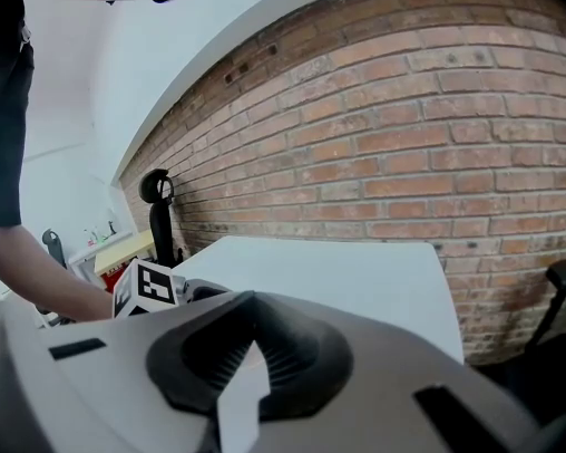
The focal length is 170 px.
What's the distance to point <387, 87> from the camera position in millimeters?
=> 291 mm
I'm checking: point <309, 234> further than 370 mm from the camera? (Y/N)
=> Y
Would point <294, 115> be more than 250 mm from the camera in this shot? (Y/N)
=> Y
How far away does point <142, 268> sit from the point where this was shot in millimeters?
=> 172 mm
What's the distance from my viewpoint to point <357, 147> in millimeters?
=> 389 mm
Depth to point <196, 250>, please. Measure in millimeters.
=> 1009 mm
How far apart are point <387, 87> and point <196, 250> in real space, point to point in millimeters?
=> 1180 mm
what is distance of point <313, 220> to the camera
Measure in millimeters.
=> 536 mm
